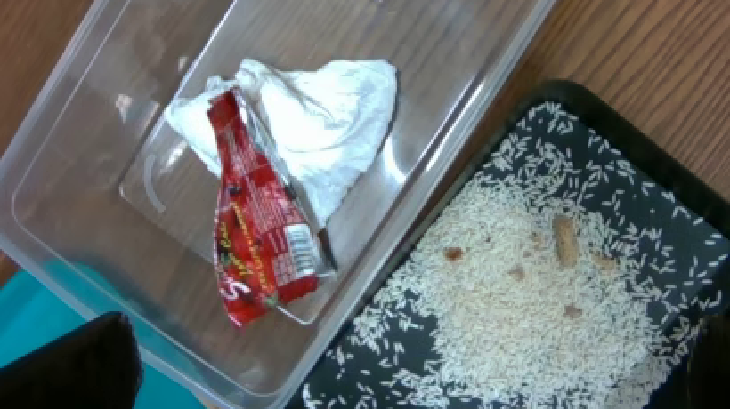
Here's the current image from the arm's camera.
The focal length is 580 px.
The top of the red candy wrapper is 6.0 centimetres above the table.
